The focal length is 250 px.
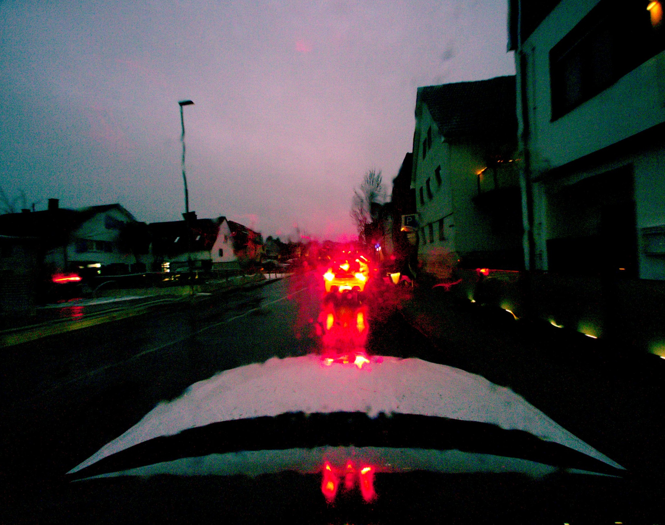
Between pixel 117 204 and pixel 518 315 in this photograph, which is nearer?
pixel 518 315

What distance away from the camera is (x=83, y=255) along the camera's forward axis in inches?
863

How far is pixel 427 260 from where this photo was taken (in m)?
17.5

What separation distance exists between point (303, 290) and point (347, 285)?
3.88 metres

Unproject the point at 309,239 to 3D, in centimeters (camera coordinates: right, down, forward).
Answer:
(-473, -362, 4195)

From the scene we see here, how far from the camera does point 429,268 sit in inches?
675

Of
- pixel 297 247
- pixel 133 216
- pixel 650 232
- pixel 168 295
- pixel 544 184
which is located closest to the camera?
pixel 650 232

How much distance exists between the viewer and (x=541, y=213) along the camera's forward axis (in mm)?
6686

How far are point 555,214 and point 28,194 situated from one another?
68.0ft

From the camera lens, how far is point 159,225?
1707 inches

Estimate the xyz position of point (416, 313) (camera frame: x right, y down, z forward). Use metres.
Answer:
(2.12, 1.40, 6.69)

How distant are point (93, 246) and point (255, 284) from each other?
741 inches

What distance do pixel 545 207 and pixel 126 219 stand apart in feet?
111

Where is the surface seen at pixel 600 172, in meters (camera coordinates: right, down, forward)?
(5.49, -1.83, 5.18)

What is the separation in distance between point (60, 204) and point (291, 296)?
29467mm

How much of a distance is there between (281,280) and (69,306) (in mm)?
11737

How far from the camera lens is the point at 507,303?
5075mm

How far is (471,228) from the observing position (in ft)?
39.2

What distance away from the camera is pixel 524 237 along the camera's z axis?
7317 mm

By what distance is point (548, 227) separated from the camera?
6.60 metres

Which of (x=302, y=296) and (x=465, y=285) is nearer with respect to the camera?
(x=465, y=285)

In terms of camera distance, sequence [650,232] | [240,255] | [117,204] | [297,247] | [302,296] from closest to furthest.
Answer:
[650,232] → [302,296] → [117,204] → [297,247] → [240,255]

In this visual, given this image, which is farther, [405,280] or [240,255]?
[240,255]
